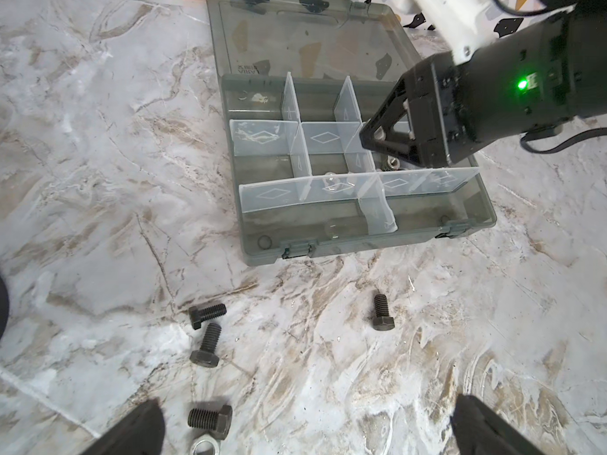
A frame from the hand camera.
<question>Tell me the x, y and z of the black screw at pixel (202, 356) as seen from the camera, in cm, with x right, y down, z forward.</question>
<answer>[-9.1, 8.9, 25.3]</answer>
